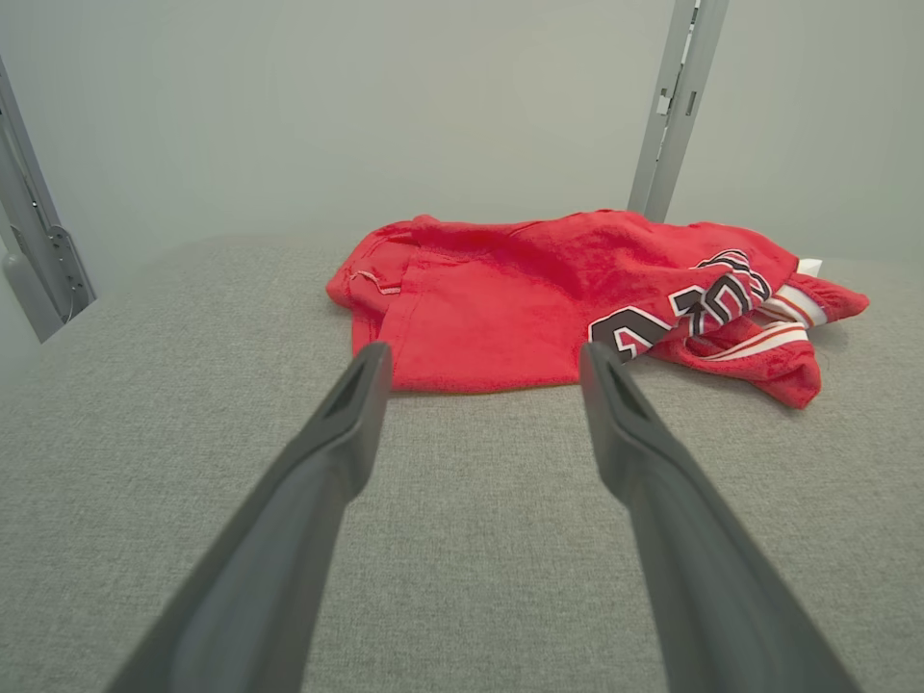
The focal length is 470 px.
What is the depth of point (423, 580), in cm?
20.1
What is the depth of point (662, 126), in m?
0.738
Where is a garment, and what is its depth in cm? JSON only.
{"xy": [529, 297], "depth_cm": 35.3}
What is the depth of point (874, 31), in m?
0.666
